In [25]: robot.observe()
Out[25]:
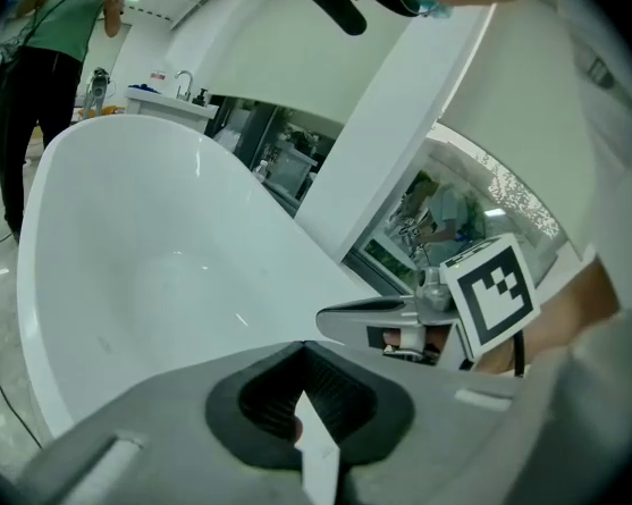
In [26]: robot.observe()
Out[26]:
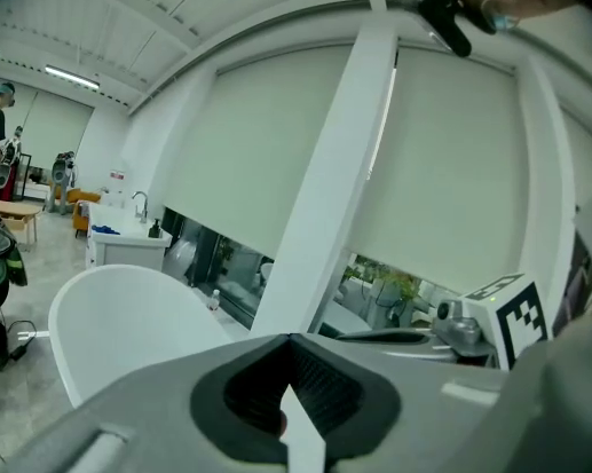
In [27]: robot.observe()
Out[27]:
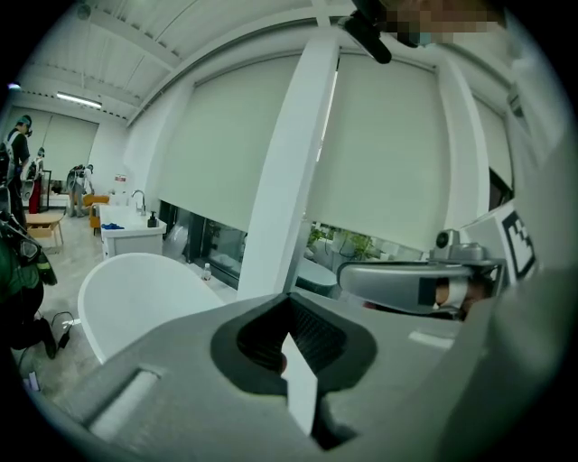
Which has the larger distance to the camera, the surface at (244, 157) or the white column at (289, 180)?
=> The surface at (244, 157).
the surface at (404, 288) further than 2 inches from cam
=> Yes.
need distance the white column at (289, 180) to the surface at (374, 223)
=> Approx. 18.6 inches.
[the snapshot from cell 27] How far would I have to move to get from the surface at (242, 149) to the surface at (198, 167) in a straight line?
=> Approx. 19.1 inches.
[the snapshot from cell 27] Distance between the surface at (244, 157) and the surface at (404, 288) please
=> Approx. 39.5 inches.
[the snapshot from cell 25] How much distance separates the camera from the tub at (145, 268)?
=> Approx. 21.0 inches.
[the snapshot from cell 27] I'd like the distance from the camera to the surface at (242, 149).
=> Approx. 32.9 inches.
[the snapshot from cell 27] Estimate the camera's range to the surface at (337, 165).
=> Approx. 26.6 inches.
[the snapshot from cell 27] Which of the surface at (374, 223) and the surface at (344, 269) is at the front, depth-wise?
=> The surface at (344, 269).
